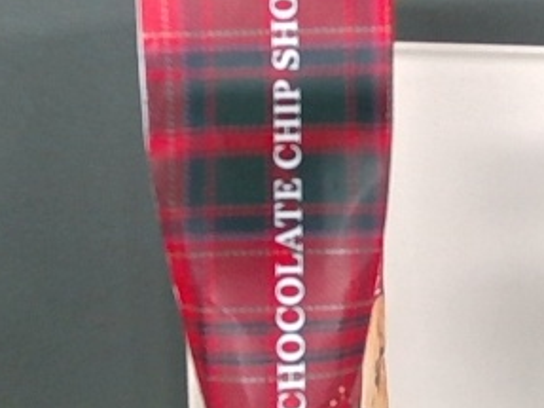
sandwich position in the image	not in the image
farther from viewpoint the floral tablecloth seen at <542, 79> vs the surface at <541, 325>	not in view
